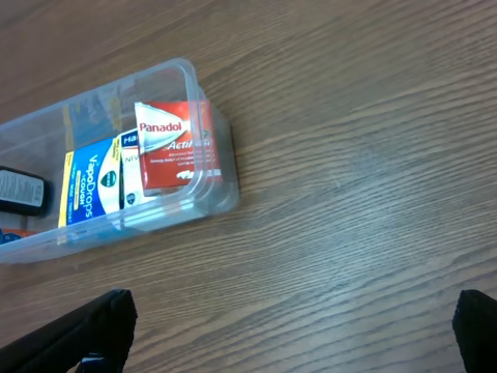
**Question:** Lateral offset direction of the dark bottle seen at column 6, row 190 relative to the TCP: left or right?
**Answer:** Left

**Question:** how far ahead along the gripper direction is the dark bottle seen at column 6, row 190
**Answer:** Approx. 26.8cm

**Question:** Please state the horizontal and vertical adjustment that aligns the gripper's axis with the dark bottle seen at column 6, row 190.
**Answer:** 32.5cm to the left / 9.2cm down

